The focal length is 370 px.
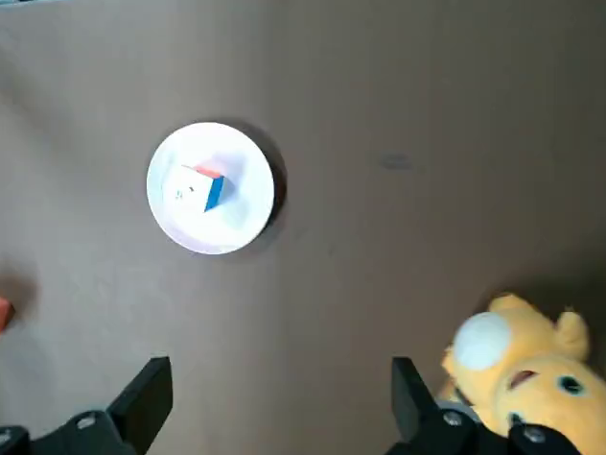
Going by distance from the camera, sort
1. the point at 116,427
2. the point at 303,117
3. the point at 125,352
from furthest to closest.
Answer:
the point at 125,352 > the point at 303,117 > the point at 116,427

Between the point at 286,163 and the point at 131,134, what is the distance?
0.23m

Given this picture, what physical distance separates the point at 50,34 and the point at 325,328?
1.897 feet

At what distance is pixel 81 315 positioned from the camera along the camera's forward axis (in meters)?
0.59

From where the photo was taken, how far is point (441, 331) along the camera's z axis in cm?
54.0

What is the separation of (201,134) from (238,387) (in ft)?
1.28

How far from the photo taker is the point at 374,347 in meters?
0.55

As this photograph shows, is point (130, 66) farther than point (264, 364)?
No

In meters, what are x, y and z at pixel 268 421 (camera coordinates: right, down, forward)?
(-0.056, 0.312, 0.592)

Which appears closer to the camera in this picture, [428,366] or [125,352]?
[428,366]

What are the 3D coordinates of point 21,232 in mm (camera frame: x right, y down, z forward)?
(-440, 8, 579)

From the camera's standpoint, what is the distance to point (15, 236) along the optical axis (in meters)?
0.58

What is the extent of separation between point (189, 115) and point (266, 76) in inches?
4.78

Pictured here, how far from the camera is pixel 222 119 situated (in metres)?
0.52

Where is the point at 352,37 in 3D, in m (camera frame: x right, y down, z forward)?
(0.065, -0.249, 0.487)

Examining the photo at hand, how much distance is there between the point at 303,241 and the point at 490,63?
0.34 meters

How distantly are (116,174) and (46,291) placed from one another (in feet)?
0.75

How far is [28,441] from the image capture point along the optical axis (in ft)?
0.33

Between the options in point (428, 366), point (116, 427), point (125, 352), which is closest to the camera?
point (116, 427)

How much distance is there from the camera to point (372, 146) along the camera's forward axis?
507 millimetres

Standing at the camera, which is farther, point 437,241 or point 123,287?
point 123,287

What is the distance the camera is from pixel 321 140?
512mm

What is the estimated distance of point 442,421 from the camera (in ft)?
0.31
